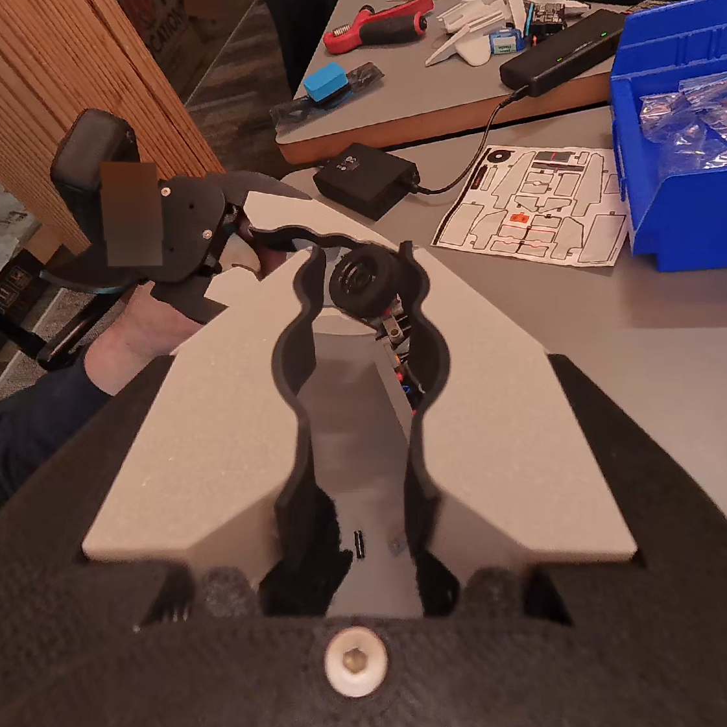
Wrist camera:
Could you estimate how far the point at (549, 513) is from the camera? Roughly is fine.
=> approximately 70 millimetres
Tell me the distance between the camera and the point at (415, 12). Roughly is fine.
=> approximately 631 millimetres
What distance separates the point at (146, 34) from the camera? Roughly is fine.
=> approximately 2593 millimetres
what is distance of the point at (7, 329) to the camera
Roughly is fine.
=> approximately 801 millimetres
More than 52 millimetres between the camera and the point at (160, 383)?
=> yes
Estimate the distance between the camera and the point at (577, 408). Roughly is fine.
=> approximately 85 millimetres
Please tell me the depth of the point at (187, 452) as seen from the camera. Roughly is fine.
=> approximately 77 millimetres
